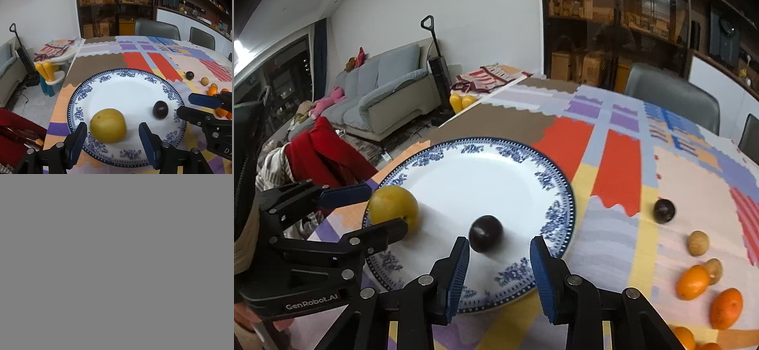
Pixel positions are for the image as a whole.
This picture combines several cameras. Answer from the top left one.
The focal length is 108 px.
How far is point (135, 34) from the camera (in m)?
0.579
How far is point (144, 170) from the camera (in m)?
0.118
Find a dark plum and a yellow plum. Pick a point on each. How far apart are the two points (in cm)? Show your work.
Dark plum: at (160, 109), depth ~ 15.6 cm
Yellow plum: at (108, 125), depth ~ 12.0 cm
Gap in the image plane ~ 8.1 cm
Depth gap = 15.6 - 12.0 = 3.6 cm
Distance = sqrt(gap in the image plane**2 + depth gap**2) = sqrt(8.1**2 + 3.6**2) = 8.9 cm
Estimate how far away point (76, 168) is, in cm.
12.1
